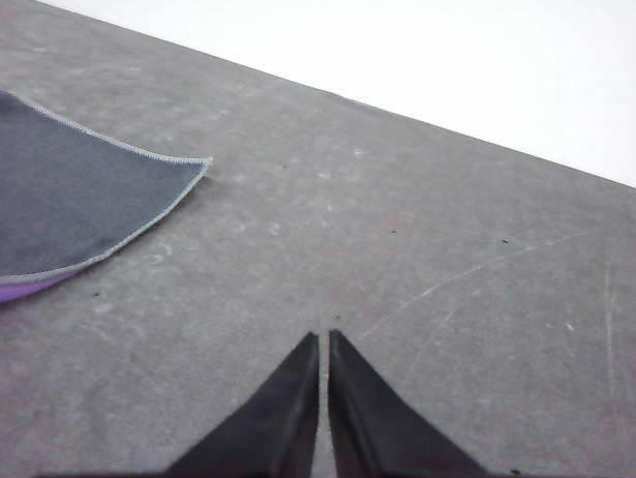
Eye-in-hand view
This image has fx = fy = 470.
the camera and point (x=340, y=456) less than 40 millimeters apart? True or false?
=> False
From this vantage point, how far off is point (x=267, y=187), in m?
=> Roughly 0.428 meters.
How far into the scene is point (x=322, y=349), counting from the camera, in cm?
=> The camera is 11.4 centimeters from point (x=322, y=349).
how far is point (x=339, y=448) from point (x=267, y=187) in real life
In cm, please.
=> Roughly 34.5 centimeters in a straight line.
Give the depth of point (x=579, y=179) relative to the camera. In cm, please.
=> That's 63.1 centimeters.
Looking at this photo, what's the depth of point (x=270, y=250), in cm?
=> Its depth is about 35.0 centimeters.
